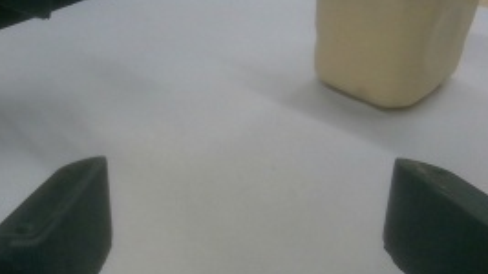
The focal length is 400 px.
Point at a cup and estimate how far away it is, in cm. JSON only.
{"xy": [397, 11], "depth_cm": 22.7}
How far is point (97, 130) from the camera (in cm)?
29.7
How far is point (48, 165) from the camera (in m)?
0.272
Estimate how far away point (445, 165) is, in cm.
23.3
